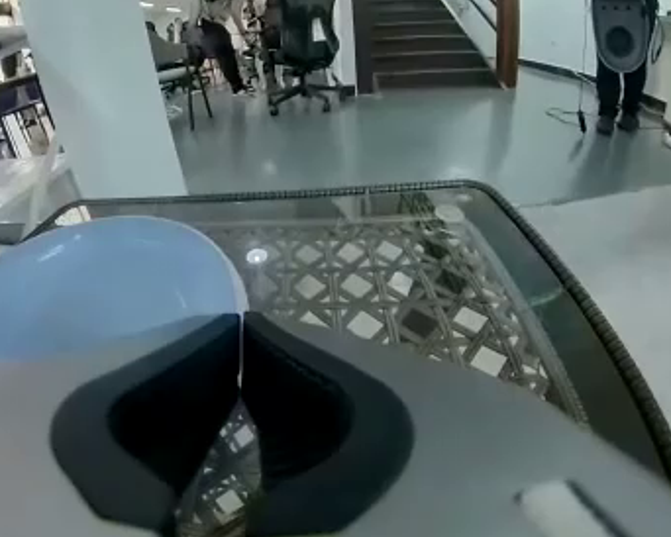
Input: Which one's nearer, pixel (515, 85) or pixel (399, 108)? Use a full sentence.
Output: Pixel (515, 85) and pixel (399, 108) differ in depth, and the closer of them is pixel (399, 108).
Input: Let me know the depth of pixel (454, 279). Use a full sentence.
Output: As far as I can tell, pixel (454, 279) is 0.9 ft from the camera.
Input: Guess how far pixel (352, 46) is from the lens. Use a full sentence.
Output: Pixel (352, 46) has a depth from the camera of 6.4 ft.
